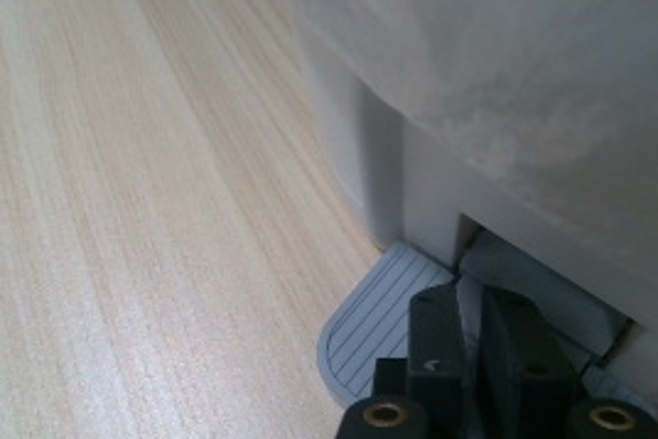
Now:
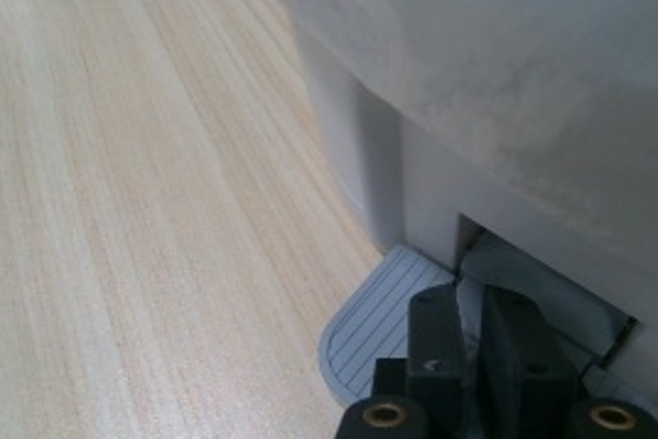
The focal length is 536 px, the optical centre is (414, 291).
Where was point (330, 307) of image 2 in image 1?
[327, 305]
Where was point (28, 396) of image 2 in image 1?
[20, 395]
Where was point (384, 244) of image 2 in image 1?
[382, 241]
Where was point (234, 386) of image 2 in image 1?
[231, 385]
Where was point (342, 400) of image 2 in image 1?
[341, 400]
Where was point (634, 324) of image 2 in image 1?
[633, 326]
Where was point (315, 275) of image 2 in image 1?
[312, 272]
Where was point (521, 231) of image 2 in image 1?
[525, 234]
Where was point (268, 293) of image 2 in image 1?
[265, 289]
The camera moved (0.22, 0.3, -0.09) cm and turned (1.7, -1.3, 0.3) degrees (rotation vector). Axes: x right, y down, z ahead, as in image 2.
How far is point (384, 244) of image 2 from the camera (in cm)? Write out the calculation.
Match in image 1: (382, 241)
Lens distortion: small
Corrected for the turn = (382, 241) rotated by (-1.7, 1.3, -0.3) degrees = (394, 257)
Disparity in y = 257 - 244 = 13 px
Pixels from centre = 257 - 291 = -34 px
Depth = (focal length × move down - pixels from centre × move ahead) / disparity = (536 × 0.3 - (-34) × (-0.09)) / 13 = (160.8 - 3.06) / 13 = 157.74 / 13 = 12.1 cm
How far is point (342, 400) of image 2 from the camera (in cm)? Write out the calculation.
Match in image 1: (341, 400)
Lens distortion: small
Corrected for the turn = (341, 400) rotated by (-1.7, 1.3, -0.3) degrees = (354, 417)
Disparity in y = 417 - 400 = 17 px
Pixels from centre = 417 - 291 = 126 px
Depth = (focal length × move down - pixels from centre × move ahead) / disparity = (536 × 0.3 - 126 × (-0.09)) / 17 = (160.8 - (-11.34)) / 17 = 172.14 / 17 = 10.1 cm
